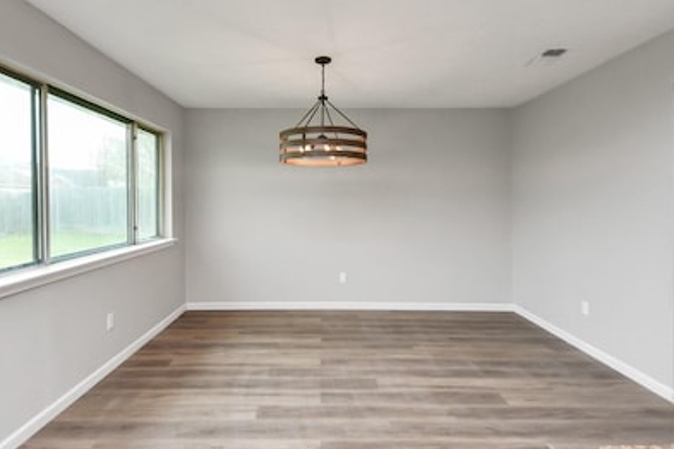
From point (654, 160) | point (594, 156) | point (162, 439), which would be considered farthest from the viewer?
point (594, 156)

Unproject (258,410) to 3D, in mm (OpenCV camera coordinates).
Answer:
(-520, 1205, 3039)

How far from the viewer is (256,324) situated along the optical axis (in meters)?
5.07

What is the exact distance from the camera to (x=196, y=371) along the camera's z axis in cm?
370

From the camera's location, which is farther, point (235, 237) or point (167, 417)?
point (235, 237)

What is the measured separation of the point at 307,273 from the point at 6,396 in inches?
144

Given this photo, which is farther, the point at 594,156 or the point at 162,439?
the point at 594,156

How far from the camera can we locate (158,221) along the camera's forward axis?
16.9ft

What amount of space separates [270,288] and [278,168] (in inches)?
59.5

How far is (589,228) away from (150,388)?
12.8 feet

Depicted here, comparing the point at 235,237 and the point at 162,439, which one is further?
the point at 235,237

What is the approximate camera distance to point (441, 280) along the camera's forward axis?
5.82 metres

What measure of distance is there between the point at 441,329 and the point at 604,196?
2.06 meters

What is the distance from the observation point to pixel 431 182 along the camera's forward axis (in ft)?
18.9

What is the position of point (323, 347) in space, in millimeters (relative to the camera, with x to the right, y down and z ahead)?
(-136, 1138, 4363)

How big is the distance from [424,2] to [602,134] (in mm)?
2284

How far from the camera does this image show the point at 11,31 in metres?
2.37

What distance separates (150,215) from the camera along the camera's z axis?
16.2 ft

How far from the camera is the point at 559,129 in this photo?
466cm

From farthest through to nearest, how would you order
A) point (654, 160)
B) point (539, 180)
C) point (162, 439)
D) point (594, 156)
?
1. point (539, 180)
2. point (594, 156)
3. point (654, 160)
4. point (162, 439)

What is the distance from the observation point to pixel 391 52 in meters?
3.46

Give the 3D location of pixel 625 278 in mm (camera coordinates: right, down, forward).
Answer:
(2267, 412, 3719)

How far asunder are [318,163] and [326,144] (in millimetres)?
276
